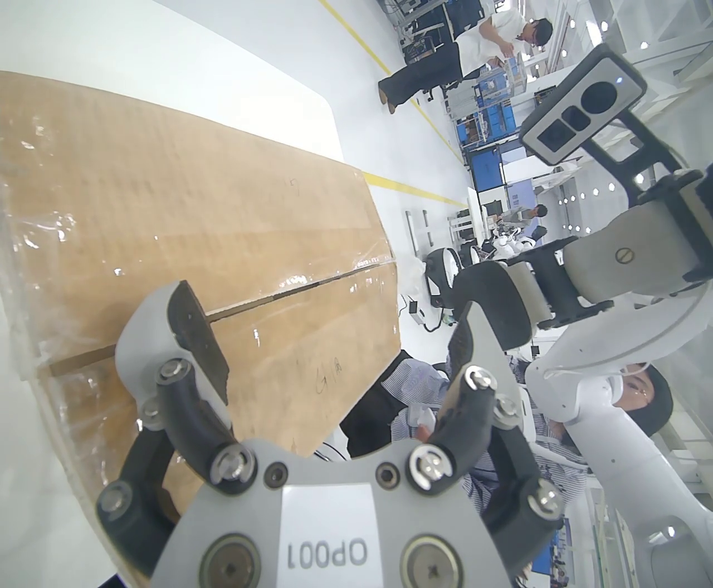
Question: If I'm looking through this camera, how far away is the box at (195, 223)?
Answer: 13.5 cm.

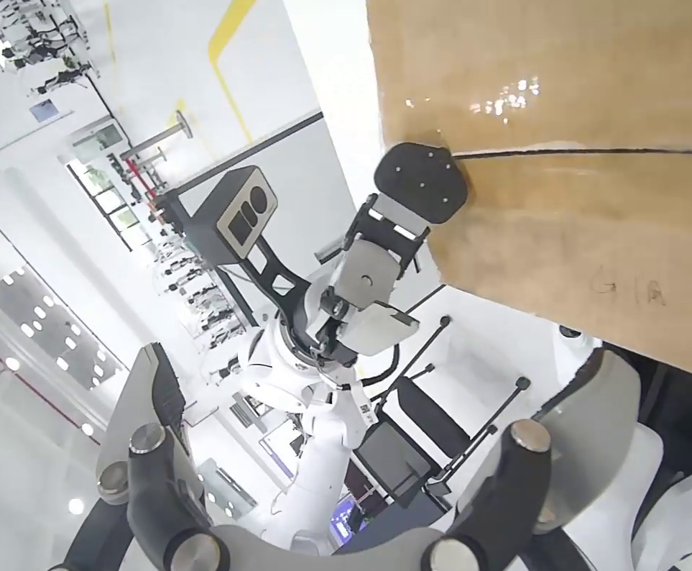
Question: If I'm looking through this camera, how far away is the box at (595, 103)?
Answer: 15.2 cm.

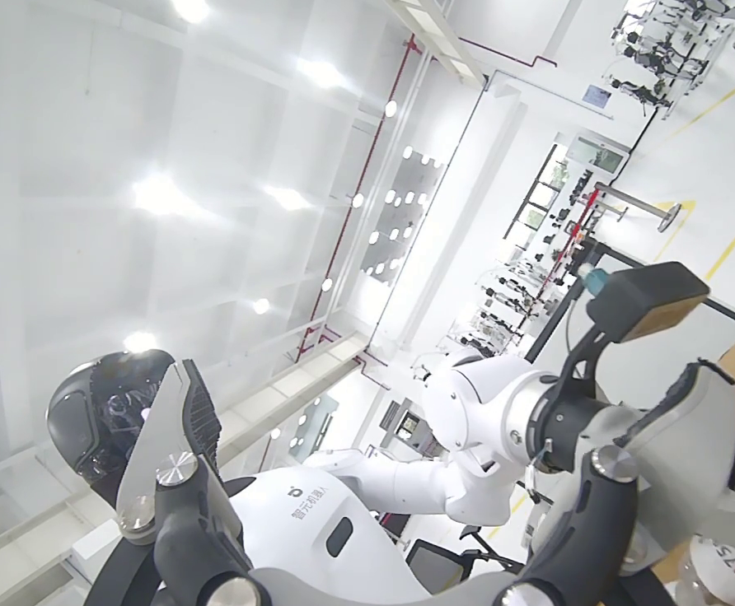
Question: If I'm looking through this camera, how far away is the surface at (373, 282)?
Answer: 637.3 cm.

